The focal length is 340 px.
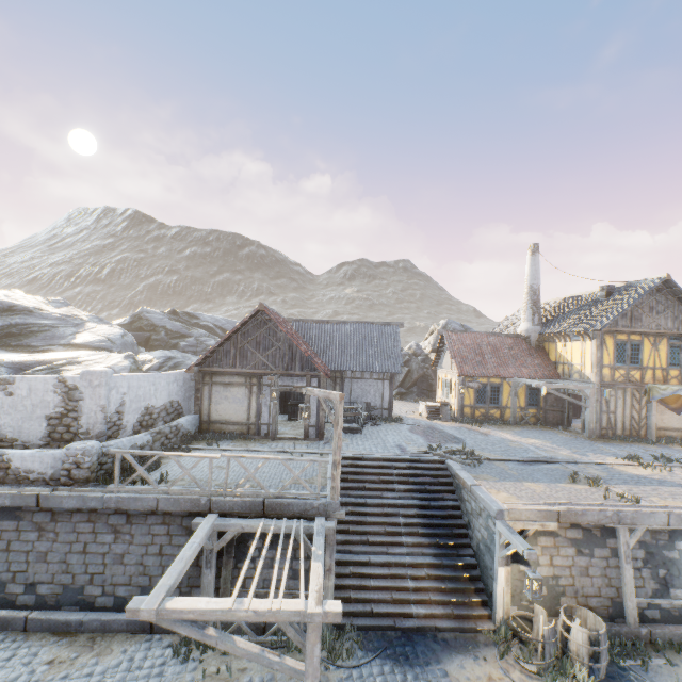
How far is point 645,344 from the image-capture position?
18.7m

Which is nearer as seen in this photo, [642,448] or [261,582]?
[261,582]

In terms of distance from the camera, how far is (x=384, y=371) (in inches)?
790

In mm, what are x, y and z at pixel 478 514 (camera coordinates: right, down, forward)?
(4300, 5396, 10625)

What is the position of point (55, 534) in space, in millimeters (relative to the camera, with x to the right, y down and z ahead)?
(-7693, 5220, 9203)

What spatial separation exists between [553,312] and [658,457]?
1198cm

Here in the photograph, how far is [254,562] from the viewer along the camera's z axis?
9.27 meters

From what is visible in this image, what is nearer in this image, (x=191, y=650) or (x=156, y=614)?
(x=156, y=614)

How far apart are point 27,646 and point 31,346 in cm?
1695

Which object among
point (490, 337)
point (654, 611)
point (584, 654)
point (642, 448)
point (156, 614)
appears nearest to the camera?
point (156, 614)

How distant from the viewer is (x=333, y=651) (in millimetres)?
8344

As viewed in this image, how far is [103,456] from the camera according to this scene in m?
10.2

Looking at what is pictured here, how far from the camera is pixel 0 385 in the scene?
10.4m

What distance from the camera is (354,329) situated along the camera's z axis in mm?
22156

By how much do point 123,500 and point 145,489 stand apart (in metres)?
0.62

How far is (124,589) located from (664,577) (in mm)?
14887

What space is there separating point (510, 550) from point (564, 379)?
1572cm

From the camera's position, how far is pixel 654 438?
1825 centimetres

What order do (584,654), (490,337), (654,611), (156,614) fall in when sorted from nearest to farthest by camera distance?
1. (156,614)
2. (584,654)
3. (654,611)
4. (490,337)

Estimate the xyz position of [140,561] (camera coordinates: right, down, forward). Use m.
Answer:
(-5.40, 5.91, 9.16)

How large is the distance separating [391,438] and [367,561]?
261 inches

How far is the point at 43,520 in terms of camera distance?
30.4 feet
